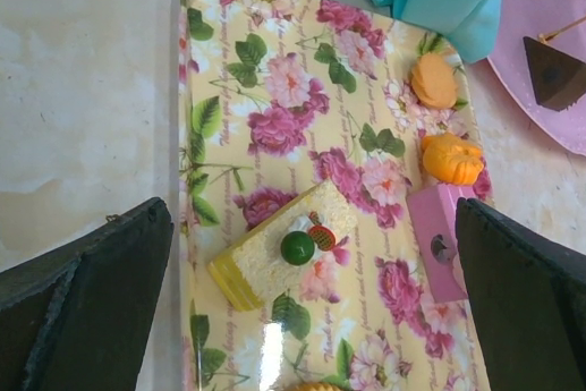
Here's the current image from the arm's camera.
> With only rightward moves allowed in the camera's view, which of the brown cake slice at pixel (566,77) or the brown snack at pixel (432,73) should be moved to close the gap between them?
the brown snack
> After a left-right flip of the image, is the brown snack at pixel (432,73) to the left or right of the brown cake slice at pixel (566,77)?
right
